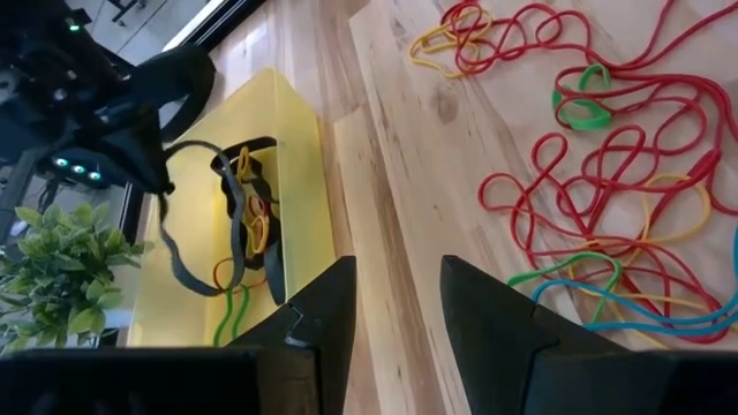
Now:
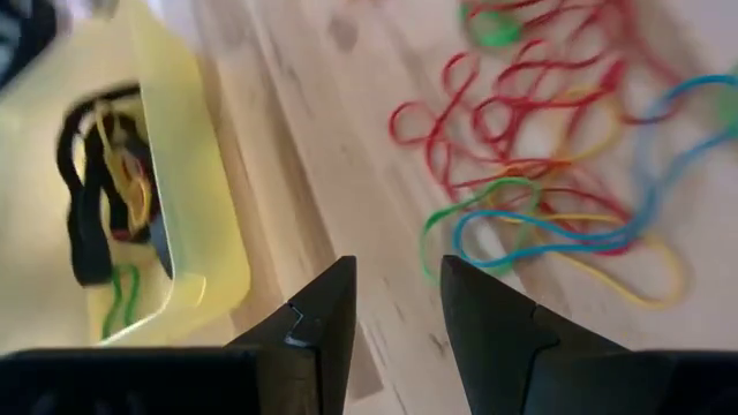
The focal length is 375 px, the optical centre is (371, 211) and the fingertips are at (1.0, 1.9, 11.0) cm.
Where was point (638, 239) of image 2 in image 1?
[729, 330]
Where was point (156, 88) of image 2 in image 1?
[287, 144]
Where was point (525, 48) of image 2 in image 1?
[614, 134]
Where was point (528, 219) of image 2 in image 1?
[608, 294]
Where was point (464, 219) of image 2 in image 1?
[543, 286]
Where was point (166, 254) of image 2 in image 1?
[277, 283]
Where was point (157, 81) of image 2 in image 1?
[288, 139]
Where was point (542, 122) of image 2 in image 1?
[629, 203]
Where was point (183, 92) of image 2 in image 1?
[305, 148]
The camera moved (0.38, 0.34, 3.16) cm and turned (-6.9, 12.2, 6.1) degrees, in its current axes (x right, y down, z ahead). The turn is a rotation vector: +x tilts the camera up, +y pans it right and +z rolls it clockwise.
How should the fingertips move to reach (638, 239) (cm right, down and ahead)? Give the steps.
Same point in image 1: (729, 330)
Lens distortion: small
Corrected for the turn = (729, 330) rotated by (6.9, -12.2, -6.1) degrees = (601, 240)
Shift in x = 601 - 638 = -37 px
Pixels from centre = 601 - 371 = 230 px
Depth = (focal length * move right - pixels from centre * move ahead) / shift = (375 * 0.38 - 230 * 3.16) / (-37) = (142.5 - 726.8) / (-37) = -584.3 / (-37) = 15.8 cm
Right of the camera: about 11.4 cm
Down from the camera: about 1.2 cm
Offset = (right, down, depth) - fingertips = (11.4, 1.2, 15.8) - (1.0, 1.9, 11.0) = (10.4, -0.7, 4.8) cm
Between the fingers? no
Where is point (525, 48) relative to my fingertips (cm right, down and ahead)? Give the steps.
Same point in image 1: (614, 134)
Lens distortion: small
Corrected for the turn = (614, 134) rotated by (6.9, -12.2, -6.1) degrees = (508, 76)
Shift in y = 76 - 48 = 28 px
Pixels from centre = 76 - 211 = -135 px
Depth = (focal length * move down - pixels from centre * move ahead) / shift = (375 * 0.34 - (-135) * 3.16) / 28 = (127.5 - (-426.6)) / 28 = 554.1 / 28 = 19.8 cm
Right of the camera = (x - centre x) * depth / focal length = (525 - 371) * 19.8 / 375 = 8.1 cm
Down from the camera = (y - centre y) * depth / focal length = (48 - 211) * 19.8 / 375 = -8.6 cm
Offset = (right, down, depth) - fingertips = (8.1, -8.6, 19.8) - (1.0, 1.9, 11.0) = (7.1, -10.5, 8.8) cm
Between the fingers? no
